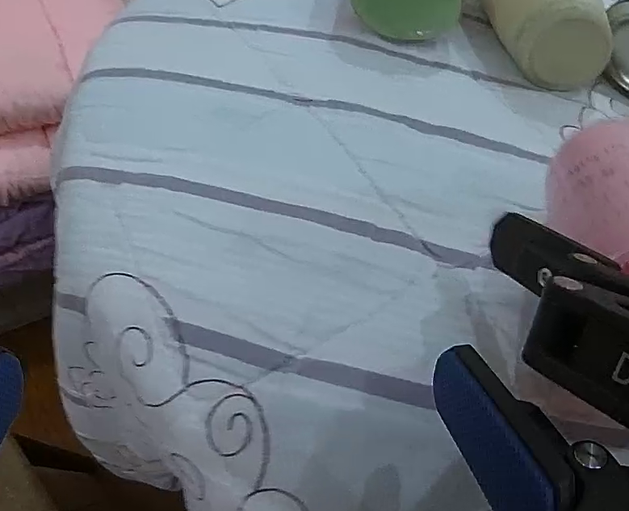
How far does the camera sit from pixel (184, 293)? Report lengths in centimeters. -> 16.6 cm
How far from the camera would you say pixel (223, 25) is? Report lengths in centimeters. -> 26.7 cm
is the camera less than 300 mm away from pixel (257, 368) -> yes
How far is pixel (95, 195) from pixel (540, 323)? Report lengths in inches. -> 6.9 in
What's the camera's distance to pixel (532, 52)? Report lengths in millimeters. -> 232 mm
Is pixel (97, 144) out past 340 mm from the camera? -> no
